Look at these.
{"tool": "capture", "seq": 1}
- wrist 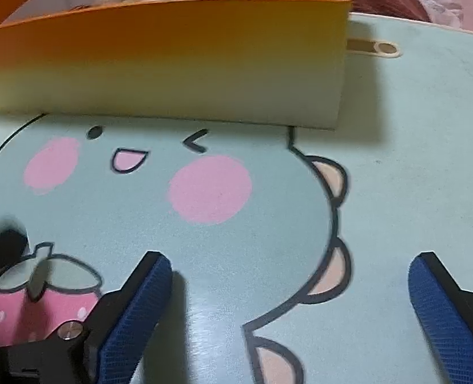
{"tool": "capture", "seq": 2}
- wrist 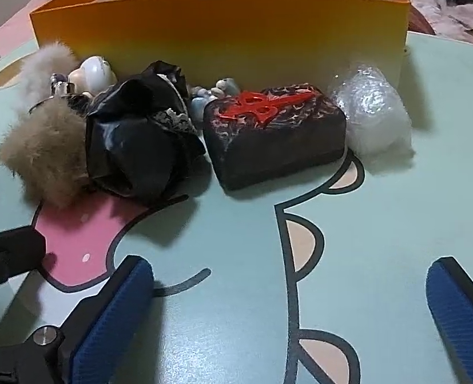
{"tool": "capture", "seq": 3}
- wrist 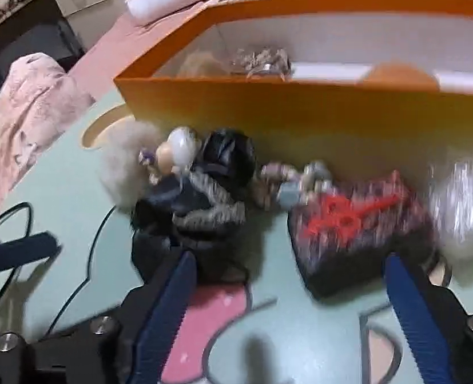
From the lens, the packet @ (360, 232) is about 5.0 inches away.
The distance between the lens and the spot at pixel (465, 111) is 4.3 inches.
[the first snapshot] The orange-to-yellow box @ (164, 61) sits 5.9 inches from the camera.
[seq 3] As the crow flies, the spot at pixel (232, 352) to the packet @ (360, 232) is 2.9 inches.
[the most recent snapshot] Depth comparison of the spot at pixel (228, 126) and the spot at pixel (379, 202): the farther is the spot at pixel (228, 126).
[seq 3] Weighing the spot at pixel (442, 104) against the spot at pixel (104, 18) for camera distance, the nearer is the spot at pixel (442, 104).
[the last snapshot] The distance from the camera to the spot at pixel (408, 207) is 5.0 inches.
